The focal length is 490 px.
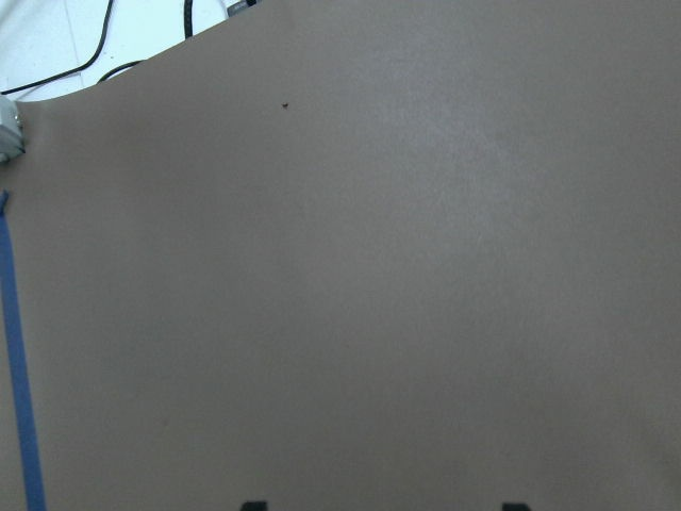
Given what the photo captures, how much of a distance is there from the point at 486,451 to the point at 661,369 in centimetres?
7.8

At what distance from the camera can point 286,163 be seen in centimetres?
26.7

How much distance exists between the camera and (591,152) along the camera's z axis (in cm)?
23.2

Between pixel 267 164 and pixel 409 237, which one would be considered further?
pixel 267 164

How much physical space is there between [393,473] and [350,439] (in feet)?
0.074

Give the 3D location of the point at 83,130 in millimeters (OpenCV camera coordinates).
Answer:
(-160, -77, 304)

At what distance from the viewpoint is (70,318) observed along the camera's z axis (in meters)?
0.266

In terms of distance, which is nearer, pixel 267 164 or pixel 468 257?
pixel 468 257

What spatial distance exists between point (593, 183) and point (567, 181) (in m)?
0.011

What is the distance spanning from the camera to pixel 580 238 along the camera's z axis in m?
0.221

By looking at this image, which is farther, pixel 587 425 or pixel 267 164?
pixel 267 164

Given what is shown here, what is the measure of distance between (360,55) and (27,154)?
0.214m

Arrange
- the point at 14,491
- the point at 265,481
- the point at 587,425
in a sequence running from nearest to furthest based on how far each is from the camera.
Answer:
1. the point at 587,425
2. the point at 265,481
3. the point at 14,491

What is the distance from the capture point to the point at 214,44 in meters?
0.303

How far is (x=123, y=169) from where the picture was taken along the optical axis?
0.948 ft

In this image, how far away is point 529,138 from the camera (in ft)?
0.790

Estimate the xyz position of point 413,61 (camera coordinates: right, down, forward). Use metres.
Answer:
(0.039, -0.105, 0.269)

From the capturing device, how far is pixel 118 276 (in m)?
0.267

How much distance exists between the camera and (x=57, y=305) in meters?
0.271

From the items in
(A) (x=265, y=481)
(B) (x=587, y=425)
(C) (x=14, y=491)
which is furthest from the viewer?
(C) (x=14, y=491)

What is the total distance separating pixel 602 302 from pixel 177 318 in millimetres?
200

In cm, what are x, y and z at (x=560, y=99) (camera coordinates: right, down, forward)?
(10.8, -7.7, 24.4)

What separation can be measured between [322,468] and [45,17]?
0.536m
